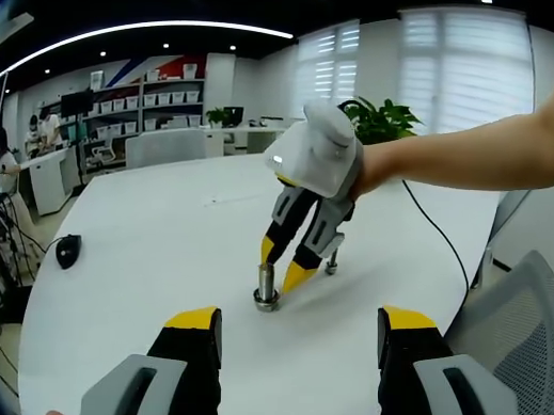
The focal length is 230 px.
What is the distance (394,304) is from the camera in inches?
11.25

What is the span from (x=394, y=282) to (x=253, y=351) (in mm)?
258

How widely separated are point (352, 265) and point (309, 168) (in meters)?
0.268

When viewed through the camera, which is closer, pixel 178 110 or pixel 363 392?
pixel 363 392

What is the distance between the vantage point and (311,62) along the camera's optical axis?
3720 millimetres

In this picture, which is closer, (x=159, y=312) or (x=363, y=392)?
(x=363, y=392)

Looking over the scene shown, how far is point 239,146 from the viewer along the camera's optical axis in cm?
337.1

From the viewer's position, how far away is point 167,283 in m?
0.310

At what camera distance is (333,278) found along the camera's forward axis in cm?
34.6

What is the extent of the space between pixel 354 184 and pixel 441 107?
277.9cm

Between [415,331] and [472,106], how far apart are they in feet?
9.345

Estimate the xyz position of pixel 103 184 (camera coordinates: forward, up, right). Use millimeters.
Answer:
(730, 101, -725)

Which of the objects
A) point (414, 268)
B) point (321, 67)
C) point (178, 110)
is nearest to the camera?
point (414, 268)

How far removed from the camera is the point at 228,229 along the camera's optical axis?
1.562ft

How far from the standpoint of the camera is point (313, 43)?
3571mm

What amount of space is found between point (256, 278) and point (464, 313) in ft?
1.181

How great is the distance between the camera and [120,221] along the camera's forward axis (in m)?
0.473

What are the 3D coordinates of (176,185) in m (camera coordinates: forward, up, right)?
(0.731, 0.079, -0.350)

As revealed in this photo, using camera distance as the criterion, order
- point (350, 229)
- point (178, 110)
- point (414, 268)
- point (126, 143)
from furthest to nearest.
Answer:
point (178, 110) > point (126, 143) > point (350, 229) > point (414, 268)

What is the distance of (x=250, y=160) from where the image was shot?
44.12 inches

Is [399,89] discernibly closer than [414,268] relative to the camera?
No

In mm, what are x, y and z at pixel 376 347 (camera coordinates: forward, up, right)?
(220, -173, 119)

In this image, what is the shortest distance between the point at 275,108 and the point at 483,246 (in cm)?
504.5
